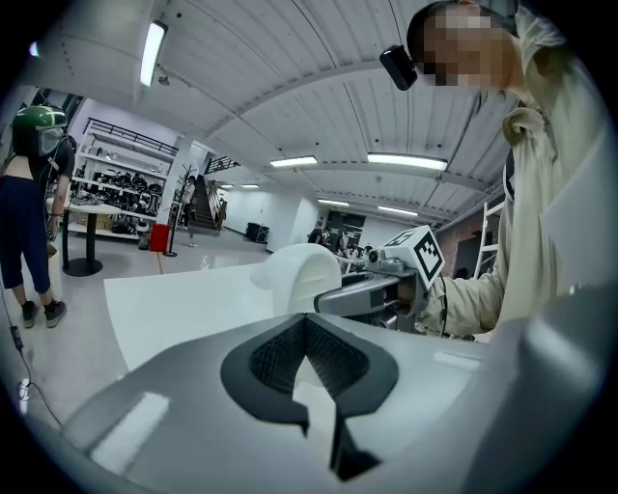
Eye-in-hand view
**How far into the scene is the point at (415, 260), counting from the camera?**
15.4 centimetres.

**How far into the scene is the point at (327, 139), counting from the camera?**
241.6 centimetres.

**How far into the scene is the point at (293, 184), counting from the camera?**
474.8 centimetres.

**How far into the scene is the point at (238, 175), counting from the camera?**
485.1 centimetres.

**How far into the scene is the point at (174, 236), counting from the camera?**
274.3 centimetres.

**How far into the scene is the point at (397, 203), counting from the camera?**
395.2 centimetres.

